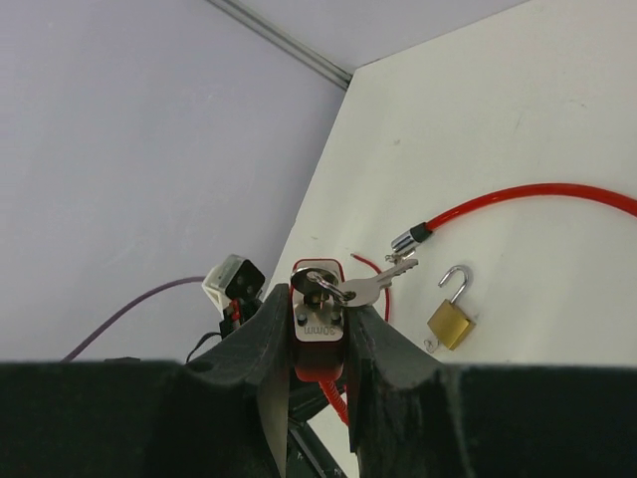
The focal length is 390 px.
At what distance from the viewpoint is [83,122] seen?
765mm

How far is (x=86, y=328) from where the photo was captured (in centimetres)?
83.3

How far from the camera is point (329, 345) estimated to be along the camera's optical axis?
11.8cm

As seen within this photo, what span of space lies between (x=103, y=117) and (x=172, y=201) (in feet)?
0.702

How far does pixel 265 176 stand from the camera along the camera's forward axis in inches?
37.44

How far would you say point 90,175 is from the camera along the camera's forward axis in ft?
2.579

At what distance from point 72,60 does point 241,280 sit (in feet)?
2.201

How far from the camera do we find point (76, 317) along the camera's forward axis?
0.821m

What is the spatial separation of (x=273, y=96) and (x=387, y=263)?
546 mm

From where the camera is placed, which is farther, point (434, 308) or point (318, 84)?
point (318, 84)

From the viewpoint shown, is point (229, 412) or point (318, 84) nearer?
point (229, 412)

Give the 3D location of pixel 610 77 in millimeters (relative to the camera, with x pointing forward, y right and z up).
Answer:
(401, 301, 173)

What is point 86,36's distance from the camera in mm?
741

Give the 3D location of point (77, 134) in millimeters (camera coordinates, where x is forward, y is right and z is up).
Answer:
(764, -485, 215)

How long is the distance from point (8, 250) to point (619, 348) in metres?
0.959

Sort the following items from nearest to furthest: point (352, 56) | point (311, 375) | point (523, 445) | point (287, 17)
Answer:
1. point (523, 445)
2. point (311, 375)
3. point (287, 17)
4. point (352, 56)

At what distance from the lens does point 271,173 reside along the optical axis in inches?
37.65
